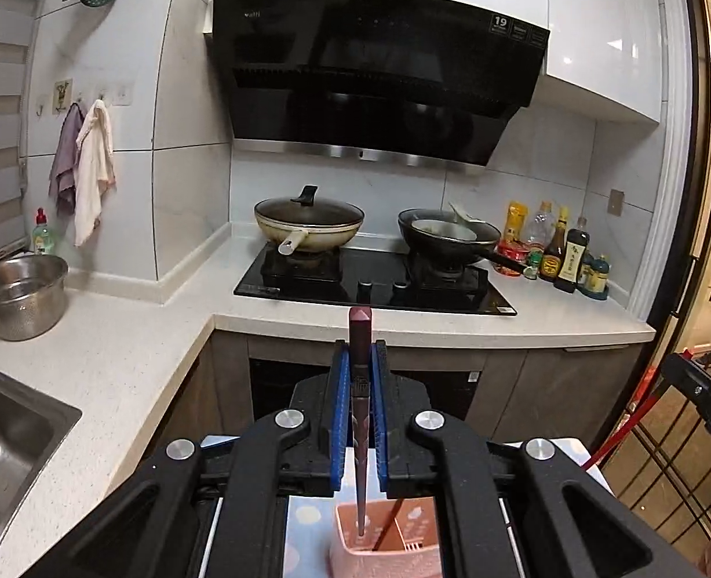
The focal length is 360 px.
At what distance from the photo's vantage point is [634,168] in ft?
3.094

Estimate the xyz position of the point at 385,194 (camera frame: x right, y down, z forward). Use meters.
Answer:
(0.109, -0.339, 1.252)

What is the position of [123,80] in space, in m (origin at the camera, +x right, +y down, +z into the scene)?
(-0.507, -0.433, 0.551)

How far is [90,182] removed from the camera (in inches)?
23.27

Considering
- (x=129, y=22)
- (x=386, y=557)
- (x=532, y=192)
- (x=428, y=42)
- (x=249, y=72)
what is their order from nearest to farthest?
(x=386, y=557) → (x=129, y=22) → (x=428, y=42) → (x=249, y=72) → (x=532, y=192)

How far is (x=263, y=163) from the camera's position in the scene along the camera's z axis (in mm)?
1190

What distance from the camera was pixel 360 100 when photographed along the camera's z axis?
97.3 centimetres

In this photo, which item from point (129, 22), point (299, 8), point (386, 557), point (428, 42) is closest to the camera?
point (386, 557)

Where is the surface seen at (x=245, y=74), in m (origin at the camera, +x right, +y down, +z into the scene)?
(-0.313, -0.595, 0.838)

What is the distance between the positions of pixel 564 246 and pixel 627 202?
316mm

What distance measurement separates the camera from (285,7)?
2.163 ft

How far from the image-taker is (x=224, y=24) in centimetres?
68.0

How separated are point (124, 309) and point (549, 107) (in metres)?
1.566

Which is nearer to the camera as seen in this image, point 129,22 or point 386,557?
point 386,557

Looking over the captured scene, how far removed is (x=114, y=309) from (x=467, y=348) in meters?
0.843

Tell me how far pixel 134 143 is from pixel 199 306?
15.82 inches

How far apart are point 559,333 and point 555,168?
2.520ft

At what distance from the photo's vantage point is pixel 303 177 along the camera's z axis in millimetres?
1217

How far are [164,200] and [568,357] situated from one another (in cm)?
113.3

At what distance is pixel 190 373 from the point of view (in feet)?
2.191

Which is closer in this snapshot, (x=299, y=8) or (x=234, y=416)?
(x=299, y=8)

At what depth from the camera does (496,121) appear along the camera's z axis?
0.987m
